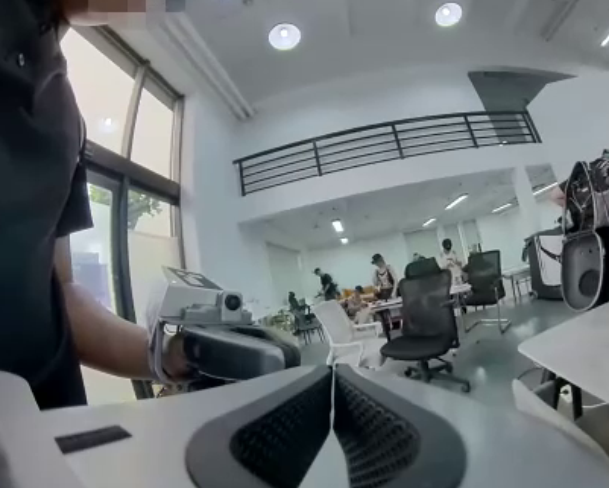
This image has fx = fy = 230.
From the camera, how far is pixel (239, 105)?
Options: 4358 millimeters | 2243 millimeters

4358 millimeters

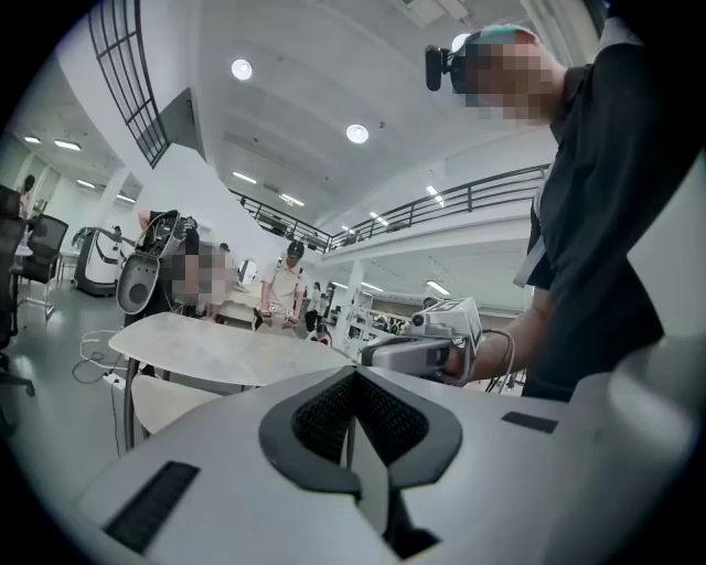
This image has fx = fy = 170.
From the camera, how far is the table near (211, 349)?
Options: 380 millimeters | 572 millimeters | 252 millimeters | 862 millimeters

572 millimeters

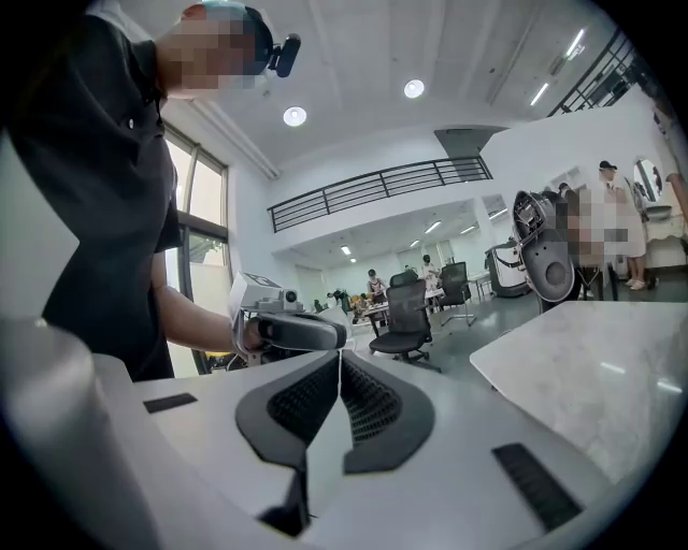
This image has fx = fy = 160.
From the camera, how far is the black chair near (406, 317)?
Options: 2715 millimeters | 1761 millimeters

1761 millimeters

